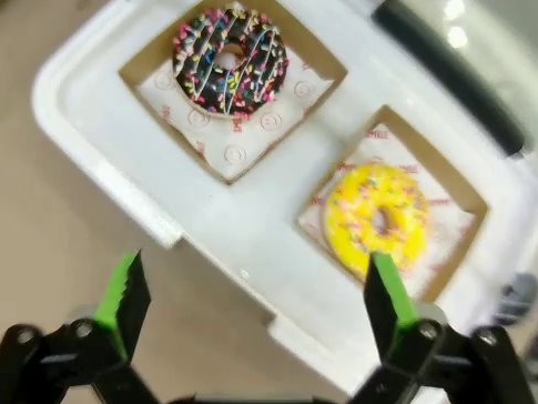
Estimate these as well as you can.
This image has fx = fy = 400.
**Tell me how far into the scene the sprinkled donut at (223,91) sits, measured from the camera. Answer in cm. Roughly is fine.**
30

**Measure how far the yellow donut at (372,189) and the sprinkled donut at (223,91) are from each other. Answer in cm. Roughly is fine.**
14

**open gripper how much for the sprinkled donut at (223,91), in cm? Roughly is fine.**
9

